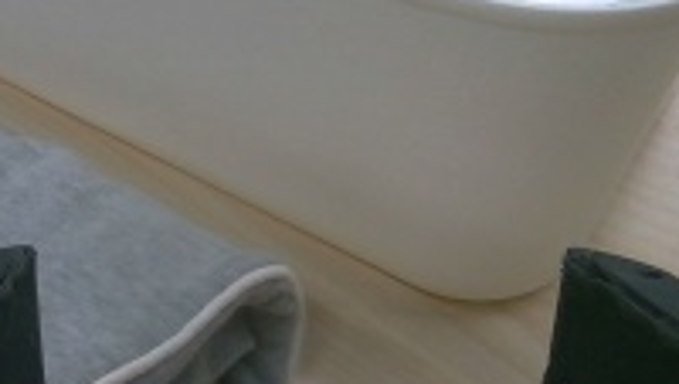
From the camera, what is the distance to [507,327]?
0.657 feet

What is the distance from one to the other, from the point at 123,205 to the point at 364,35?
6.6 cm

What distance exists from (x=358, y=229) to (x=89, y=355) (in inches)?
3.32

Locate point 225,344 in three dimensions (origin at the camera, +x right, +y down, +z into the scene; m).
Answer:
(-0.024, 0.032, 0.153)

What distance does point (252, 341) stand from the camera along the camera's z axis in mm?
163

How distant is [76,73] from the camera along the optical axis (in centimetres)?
22.0

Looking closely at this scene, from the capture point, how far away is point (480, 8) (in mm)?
132

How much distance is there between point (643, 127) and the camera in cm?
16.7

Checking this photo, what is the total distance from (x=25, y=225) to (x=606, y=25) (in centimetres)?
13.0

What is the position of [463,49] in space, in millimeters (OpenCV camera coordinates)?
(22, -26, 140)

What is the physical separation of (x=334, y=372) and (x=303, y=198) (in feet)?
0.154

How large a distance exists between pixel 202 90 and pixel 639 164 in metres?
0.144

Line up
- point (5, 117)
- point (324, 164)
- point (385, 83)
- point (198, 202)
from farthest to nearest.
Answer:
point (5, 117)
point (198, 202)
point (324, 164)
point (385, 83)

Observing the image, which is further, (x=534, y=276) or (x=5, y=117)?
(x=5, y=117)

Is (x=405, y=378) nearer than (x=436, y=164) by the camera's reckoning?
No

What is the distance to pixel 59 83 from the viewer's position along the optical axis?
23.0 cm

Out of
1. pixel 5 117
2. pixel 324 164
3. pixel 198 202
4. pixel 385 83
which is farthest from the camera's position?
pixel 5 117

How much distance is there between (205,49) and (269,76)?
1.8 cm

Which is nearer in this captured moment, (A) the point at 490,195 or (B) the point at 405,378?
(A) the point at 490,195

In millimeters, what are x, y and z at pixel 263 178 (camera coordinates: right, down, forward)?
(-22, -4, 204)

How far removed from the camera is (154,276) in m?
0.147

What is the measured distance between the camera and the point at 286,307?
0.161 metres

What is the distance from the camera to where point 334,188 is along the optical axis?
7.49 inches
